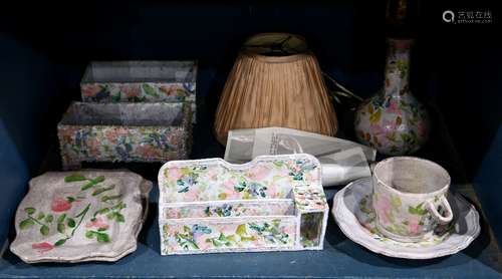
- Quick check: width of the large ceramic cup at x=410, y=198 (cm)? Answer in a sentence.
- The real-world width of the large ceramic cup at x=410, y=198 is close to 11.4 cm.
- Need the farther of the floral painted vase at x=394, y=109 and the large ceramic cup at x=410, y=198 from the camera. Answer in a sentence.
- Of the pair the floral painted vase at x=394, y=109 and the large ceramic cup at x=410, y=198, the one farther out is the floral painted vase.
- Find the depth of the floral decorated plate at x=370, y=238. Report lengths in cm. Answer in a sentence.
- Relative to the camera, the floral decorated plate at x=370, y=238 sits at a depth of 142.1 cm.
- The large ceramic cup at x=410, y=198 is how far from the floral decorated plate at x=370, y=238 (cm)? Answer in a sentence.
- Measured point to point, the floral decorated plate at x=370, y=238 and the large ceramic cup at x=410, y=198 are 9.4 cm apart.
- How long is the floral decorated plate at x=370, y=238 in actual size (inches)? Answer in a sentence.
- At its longest, the floral decorated plate at x=370, y=238 measures roughly 7.9 in.
